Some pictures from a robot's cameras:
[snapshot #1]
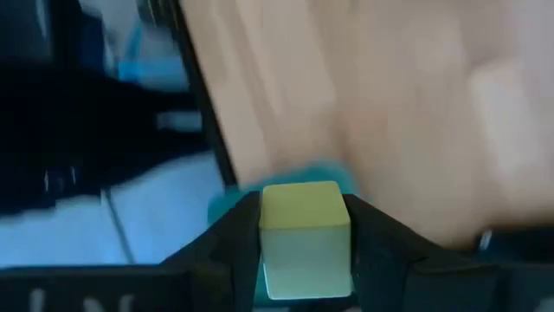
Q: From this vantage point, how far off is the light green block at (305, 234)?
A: 3.4 inches
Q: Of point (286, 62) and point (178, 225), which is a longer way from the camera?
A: Point (178, 225)
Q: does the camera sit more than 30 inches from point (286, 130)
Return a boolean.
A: False
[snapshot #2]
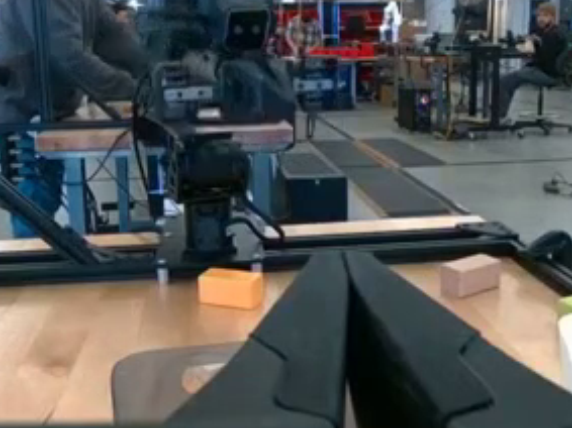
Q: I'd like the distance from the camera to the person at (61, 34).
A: 78.6 inches
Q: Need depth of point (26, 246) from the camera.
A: 33.9 inches
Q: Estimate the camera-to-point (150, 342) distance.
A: 24.2 inches
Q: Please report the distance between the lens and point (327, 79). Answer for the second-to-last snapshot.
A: 14.2 inches
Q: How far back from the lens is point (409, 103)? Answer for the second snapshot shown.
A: 214.5 inches
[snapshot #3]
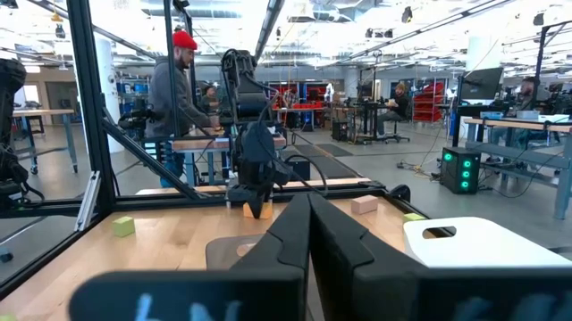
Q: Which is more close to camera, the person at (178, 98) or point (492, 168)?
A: The person at (178, 98)
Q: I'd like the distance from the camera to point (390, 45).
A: 203.8 inches
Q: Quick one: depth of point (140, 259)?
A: 20.0 inches
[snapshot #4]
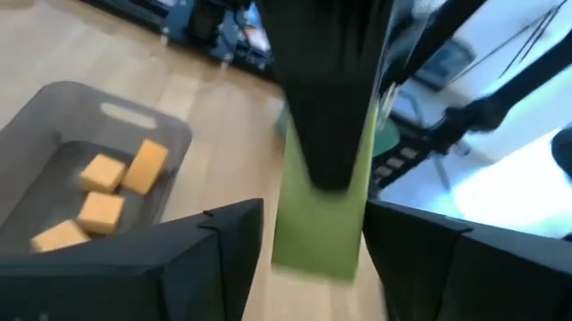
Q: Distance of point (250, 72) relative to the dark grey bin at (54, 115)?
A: 14.3 inches
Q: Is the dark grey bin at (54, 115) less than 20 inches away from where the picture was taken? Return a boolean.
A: True
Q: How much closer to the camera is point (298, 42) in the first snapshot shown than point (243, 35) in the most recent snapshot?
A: 9.7 inches
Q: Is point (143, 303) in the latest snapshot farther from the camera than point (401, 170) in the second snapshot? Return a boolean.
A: False
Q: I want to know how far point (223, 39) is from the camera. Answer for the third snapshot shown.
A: 191.9 inches
